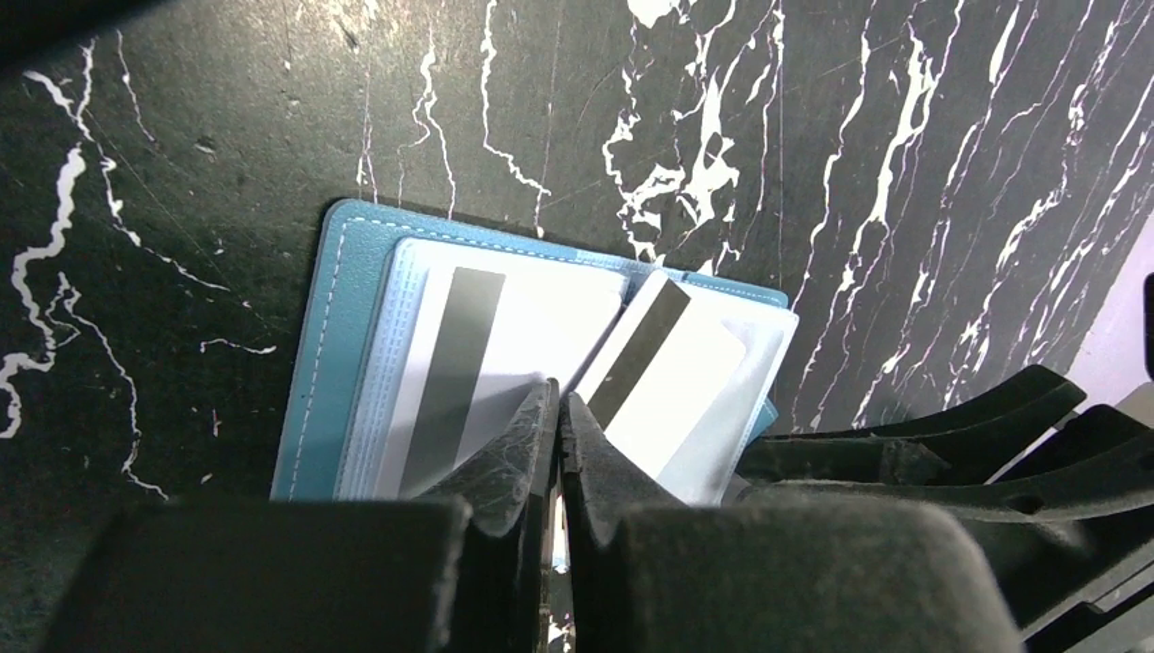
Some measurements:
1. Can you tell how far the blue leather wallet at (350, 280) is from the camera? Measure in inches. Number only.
4.7
